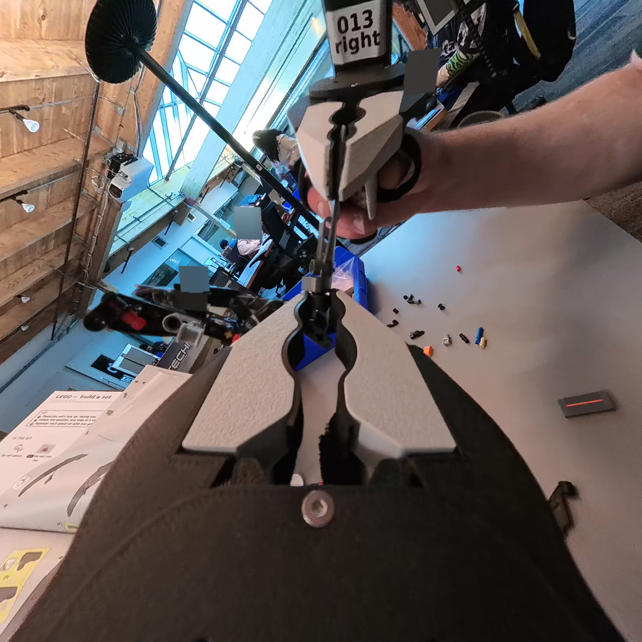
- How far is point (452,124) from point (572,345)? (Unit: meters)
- approximately 1.841m
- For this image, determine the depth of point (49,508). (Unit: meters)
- approximately 0.286m
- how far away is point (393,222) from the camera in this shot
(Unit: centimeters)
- approximately 24.4cm
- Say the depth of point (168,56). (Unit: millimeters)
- approximately 3330mm
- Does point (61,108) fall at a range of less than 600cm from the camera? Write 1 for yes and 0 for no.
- 1
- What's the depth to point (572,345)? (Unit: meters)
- approximately 0.255m
